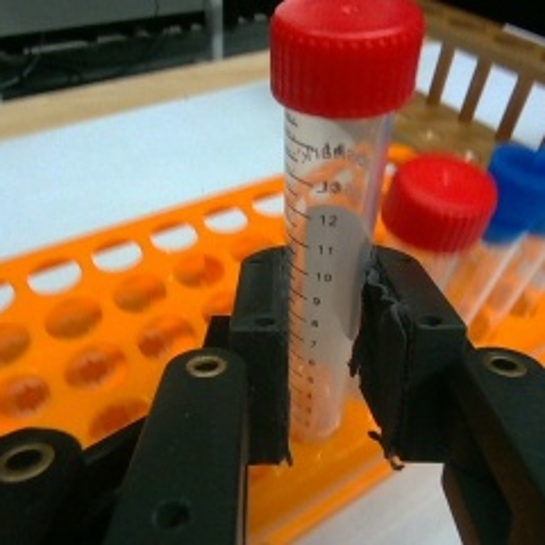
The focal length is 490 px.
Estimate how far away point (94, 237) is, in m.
0.184
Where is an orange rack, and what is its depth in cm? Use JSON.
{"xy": [32, 341], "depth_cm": 14.9}
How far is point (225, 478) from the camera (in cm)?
5.4
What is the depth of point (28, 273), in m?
0.170
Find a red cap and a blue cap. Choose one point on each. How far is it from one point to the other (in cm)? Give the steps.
Red cap: at (441, 198), depth ≈ 9.1 cm
Blue cap: at (527, 175), depth ≈ 10.5 cm
Difference in the image plane ≈ 2.4 cm
Depth difference = 10.5 - 9.1 = 1.4 cm
Distance = √(difference in the image plane² + depth difference²) = √(2.4² + 1.4²) = 2.8 cm
